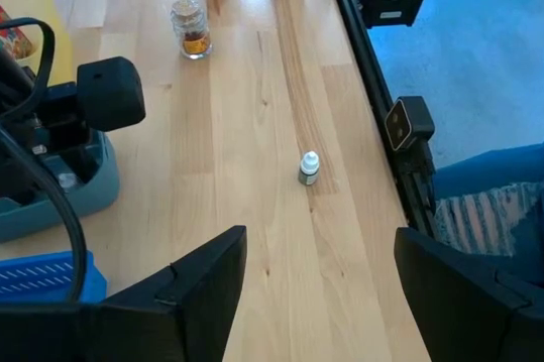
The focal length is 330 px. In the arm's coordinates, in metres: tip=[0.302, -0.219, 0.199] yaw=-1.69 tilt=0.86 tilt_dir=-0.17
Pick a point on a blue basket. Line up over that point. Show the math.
Blue basket: at (27, 279)
Going straight down, the gripper lands at: (287, 318)
Error right in the image: about -0.215 m
Error up in the image: about 0.024 m
Image right, in the arm's axes = (cos(yaw), sin(yaw)) = (cos(-1.69), sin(-1.69)) = (-0.119, -0.993)
Image up, in the arm's axes = (-sin(yaw), cos(yaw)) = (0.993, -0.119)
Move = error right * image right + error up * image up = -0.215 * (-0.119, -0.993) + 0.024 * (0.993, -0.119) = (0.049, 0.211) m
Goal = tip + move = (0.302, -0.219) + (0.049, 0.211) = (0.351, -0.008) m
Distance to move = sqrt(0.049^2 + 0.211^2) = 0.217 m
Lined up before moving (within 0.02 m)? 0.217 >= 0.02, so no
